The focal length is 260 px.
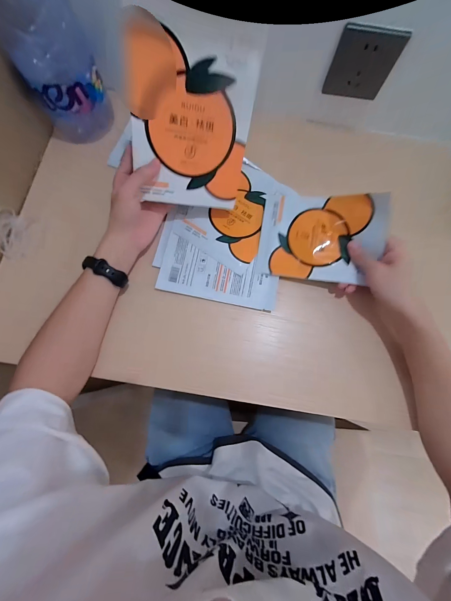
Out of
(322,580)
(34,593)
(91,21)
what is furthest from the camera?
(91,21)

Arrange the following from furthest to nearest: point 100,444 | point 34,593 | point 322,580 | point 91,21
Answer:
point 100,444 → point 91,21 → point 322,580 → point 34,593

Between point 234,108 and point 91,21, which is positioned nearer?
point 234,108

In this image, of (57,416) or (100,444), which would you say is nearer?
(57,416)

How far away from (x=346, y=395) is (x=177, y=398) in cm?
33.1

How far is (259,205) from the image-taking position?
410mm

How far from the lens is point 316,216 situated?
0.38 meters

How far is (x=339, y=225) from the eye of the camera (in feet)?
1.22

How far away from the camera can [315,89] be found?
410mm

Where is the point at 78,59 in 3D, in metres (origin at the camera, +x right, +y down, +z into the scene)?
(-0.209, -0.344, 0.364)

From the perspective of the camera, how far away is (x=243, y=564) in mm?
282

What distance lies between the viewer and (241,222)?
0.41m

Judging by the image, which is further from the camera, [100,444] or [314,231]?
[100,444]

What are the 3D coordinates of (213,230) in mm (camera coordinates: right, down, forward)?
(-19, -109, 399)

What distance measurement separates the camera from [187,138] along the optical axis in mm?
317

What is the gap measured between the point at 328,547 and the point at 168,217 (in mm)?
492

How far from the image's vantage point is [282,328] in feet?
1.52

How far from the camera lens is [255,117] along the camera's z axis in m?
0.44

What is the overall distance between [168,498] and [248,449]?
0.741 ft

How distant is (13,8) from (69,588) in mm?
556

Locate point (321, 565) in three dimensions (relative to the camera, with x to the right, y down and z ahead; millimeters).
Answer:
(111, 306, 295)

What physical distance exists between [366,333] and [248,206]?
0.880 feet

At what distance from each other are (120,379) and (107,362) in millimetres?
34
